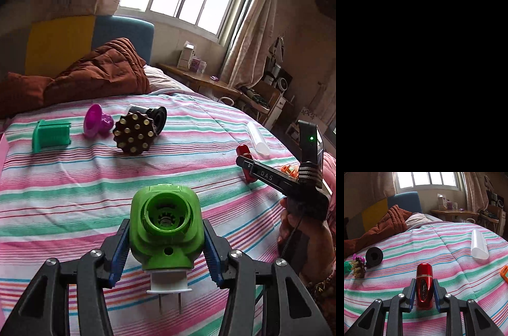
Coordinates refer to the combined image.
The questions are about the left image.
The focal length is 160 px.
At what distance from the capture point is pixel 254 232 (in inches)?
7.15

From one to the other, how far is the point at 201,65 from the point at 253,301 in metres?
1.585

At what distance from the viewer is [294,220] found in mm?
158

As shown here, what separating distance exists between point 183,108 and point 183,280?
421 mm

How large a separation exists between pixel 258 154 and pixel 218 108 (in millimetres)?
258

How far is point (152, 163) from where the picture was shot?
234 millimetres

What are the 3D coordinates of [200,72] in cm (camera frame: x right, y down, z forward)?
(30.5, -89.8, 126.9)

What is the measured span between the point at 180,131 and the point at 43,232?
0.999 feet

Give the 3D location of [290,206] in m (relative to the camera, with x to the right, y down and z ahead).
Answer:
(0.158, 0.046, 0.155)

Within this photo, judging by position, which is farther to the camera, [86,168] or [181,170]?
[181,170]

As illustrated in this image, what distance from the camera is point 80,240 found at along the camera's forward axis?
121mm

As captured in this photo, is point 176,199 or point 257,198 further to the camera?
point 257,198

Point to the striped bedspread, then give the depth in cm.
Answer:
[68,181], 16.6 cm

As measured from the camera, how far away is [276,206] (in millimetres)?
233

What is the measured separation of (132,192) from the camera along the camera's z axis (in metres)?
0.184

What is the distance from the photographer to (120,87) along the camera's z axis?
383 mm

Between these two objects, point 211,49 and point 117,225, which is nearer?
point 117,225

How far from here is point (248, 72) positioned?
1.322m
